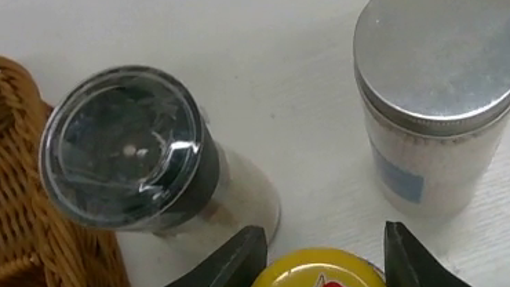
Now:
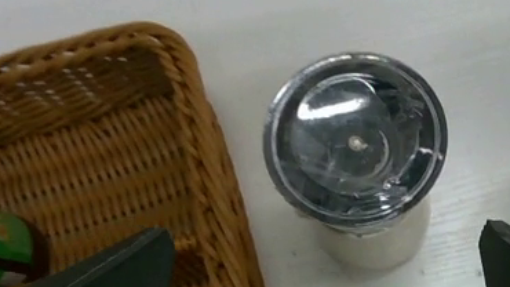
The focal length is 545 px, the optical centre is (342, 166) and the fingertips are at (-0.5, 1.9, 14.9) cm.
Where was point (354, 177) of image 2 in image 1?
[126, 181]
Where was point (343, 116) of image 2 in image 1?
[107, 127]
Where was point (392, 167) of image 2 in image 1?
[160, 168]
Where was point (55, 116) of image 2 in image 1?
out of view
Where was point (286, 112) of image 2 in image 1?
[56, 129]
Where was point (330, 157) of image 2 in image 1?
[96, 166]
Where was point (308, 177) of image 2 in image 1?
[74, 187]
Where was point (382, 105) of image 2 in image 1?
[141, 113]
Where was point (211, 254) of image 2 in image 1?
[52, 270]
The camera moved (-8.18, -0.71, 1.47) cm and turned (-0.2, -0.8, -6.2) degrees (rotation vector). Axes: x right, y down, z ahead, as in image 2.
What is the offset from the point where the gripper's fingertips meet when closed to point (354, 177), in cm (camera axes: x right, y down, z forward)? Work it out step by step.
Same point in image 1: (126, 181)
Lens distortion: small
Corrected for the turn = (126, 181) rotated by (0.2, 0.8, 6.2) degrees = (134, 156)
Shift in x = 134 - 354 = -220 px
Pixels from centre = 134 - 342 = -208 px
Depth = (focal length · move right - pixels from centre · move ahead) / shift = (545 · (-8.18) - (-208) · 1.47) / (-220) = (-4458.1 - (-305.76)) / (-220) = -4152.34 / (-220) = 18.9 cm
Right of the camera = (x - centre x) · depth / focal length = (354 - 342) · 18.9 / 545 = 0.4 cm
Down from the camera = (y - centre y) · depth / focal length = (177 - 166) · 18.9 / 545 = 0.4 cm
From the fingertips = (right, down, depth) - fingertips = (0.4, 0.4, 18.9) - (-0.5, 1.9, 14.9) = (0.9, -1.5, 4.0) cm
Would the fingertips close on that exact spot? no
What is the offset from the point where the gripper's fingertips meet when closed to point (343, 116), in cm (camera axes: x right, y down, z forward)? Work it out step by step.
Same point in image 1: (107, 127)
Lens distortion: small
Corrected for the turn = (107, 127) rotated by (0.2, 0.8, 6.2) degrees = (122, 101)
Shift in x = 122 - 343 = -221 px
Pixels from centre = 122 - 342 = -220 px
Depth = (focal length · move right - pixels from centre · move ahead) / shift = (545 · (-8.18) - (-220) · 1.47) / (-221) = (-4458.1 - (-323.4)) / (-221) = -4134.7 / (-221) = 18.7 cm
Right of the camera = (x - centre x) · depth / focal length = (343 - 342) · 18.7 / 545 = 0.0 cm
Down from the camera = (y - centre y) · depth / focal length = (116 - 166) · 18.7 / 545 = -1.7 cm
From the fingertips = (right, down, depth) - fingertips = (0.0, -1.7, 18.7) - (-0.5, 1.9, 14.9) = (0.5, -3.6, 3.8) cm
Would the fingertips close on that exact spot? no
